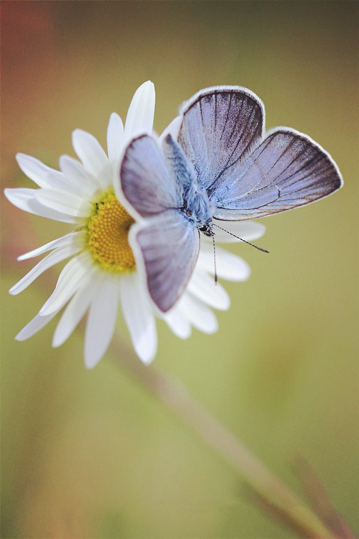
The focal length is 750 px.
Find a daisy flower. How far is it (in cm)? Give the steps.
Pixel: (110, 247)
Opposite edges: (74, 132), (155, 352)
Size in the image = sqrt((155 - 74)^2 + (352 - 132)^2) = 234 px
True size ≈ 2.8 cm
Depth = focal length * true size / size in the image = 750 * 2.8 / 234 = 9.0 cm
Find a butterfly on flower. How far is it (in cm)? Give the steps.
Pixel: (213, 181)
Opposite edges: (130, 241), (294, 129)
Size in the image = sqrt((294 - 130)^2 + (241 - 129)^2) = 199 px
True size ≈ 2.1 cm
Depth = focal length * true size / size in the image = 750 * 2.1 / 199 = 7.9 cm
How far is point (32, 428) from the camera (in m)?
0.115
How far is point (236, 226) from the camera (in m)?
0.096
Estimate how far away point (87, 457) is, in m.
0.120
